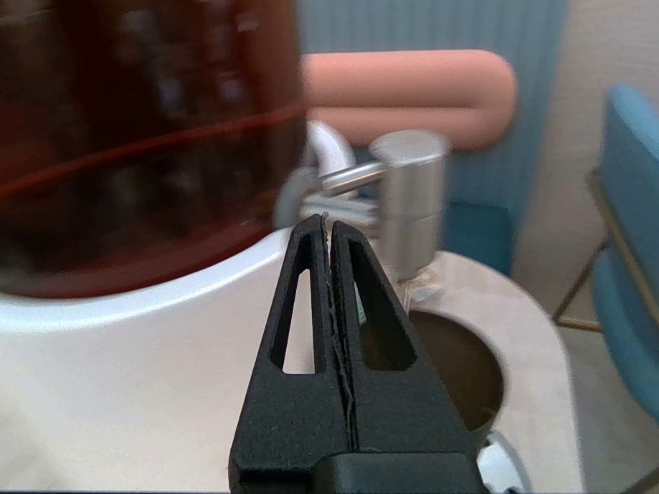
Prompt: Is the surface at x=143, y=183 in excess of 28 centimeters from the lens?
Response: No.

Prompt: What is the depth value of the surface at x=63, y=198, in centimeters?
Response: 17.0 centimeters.

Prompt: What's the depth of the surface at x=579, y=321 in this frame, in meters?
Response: 1.232 meters.

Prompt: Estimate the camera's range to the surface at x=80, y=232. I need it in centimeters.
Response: 17.8 centimeters.

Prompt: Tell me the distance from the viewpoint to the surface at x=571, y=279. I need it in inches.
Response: 48.1 inches.

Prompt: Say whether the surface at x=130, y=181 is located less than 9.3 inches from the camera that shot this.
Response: Yes.

